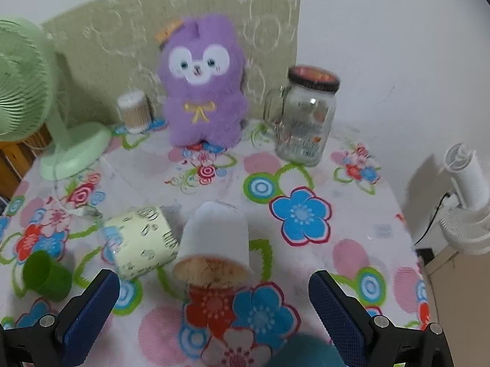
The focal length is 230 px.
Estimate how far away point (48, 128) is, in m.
0.34
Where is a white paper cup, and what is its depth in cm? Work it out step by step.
Pixel: (216, 232)
Opposite edges: (181, 239), (248, 248)
Size in the image = √((248 − 181)² + (248 − 239)²) = 68 px
Actual size ≈ 5.9 cm
Depth = focal length × actual size / size in the image = 230 × 5.9 / 68 = 20.0 cm
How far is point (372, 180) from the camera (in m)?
0.31
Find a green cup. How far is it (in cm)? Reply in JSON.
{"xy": [49, 285], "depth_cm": 19.4}
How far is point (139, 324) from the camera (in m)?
0.20
